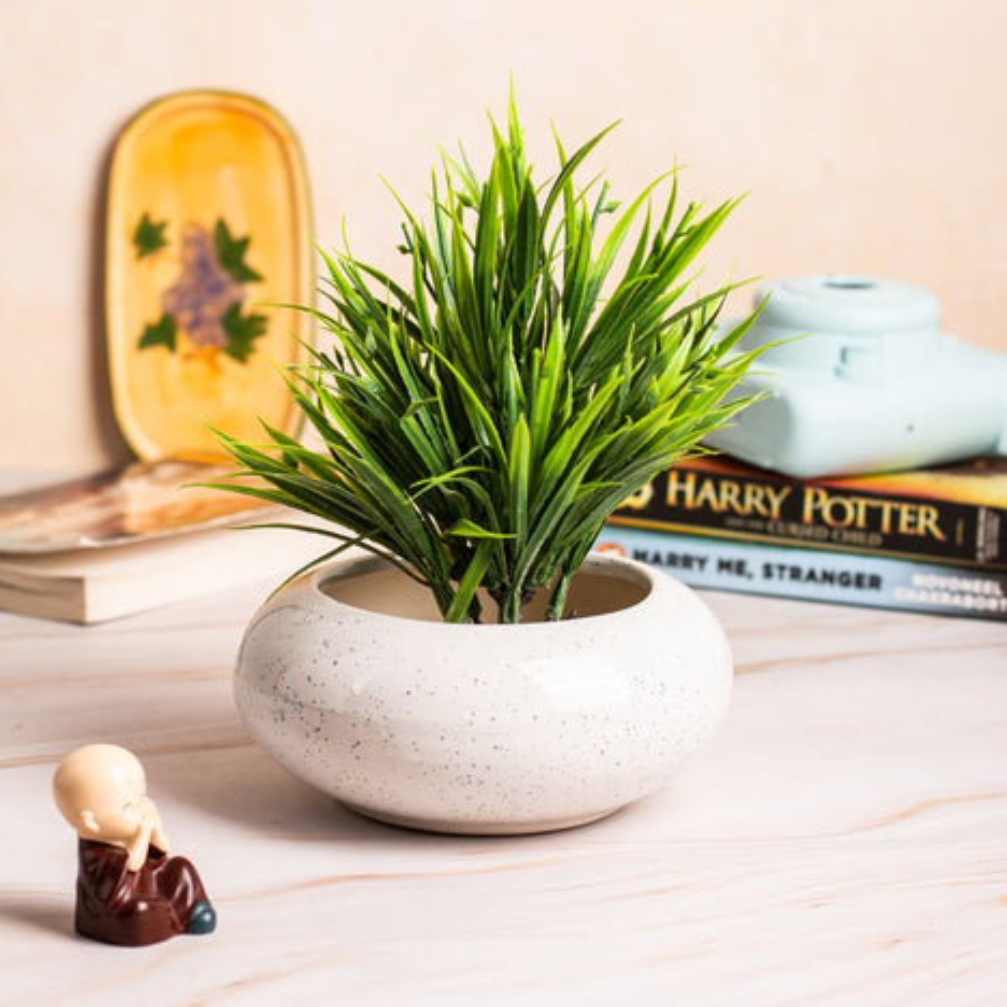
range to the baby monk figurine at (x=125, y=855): 0.701 m
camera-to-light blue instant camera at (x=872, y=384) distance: 1.015 m
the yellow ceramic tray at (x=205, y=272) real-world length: 0.177 m
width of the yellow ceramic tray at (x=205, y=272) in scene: 0.098 m
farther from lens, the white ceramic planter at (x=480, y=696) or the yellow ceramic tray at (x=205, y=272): the yellow ceramic tray
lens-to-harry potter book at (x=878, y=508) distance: 0.989 m
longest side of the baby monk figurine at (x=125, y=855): 0.055 m
